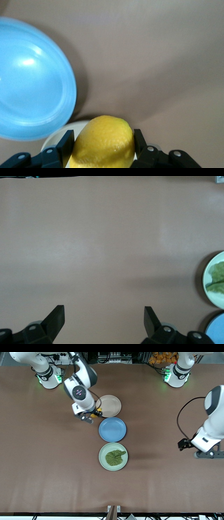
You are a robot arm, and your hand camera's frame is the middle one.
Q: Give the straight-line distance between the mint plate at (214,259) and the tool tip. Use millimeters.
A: About 442 mm straight-line.
